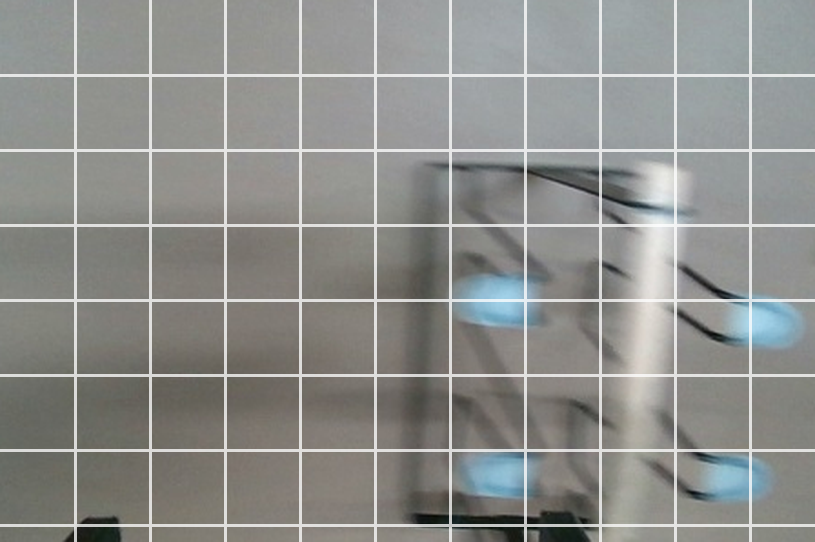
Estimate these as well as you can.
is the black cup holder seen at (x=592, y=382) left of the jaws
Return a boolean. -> False
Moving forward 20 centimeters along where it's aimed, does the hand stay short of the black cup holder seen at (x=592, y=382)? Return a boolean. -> True
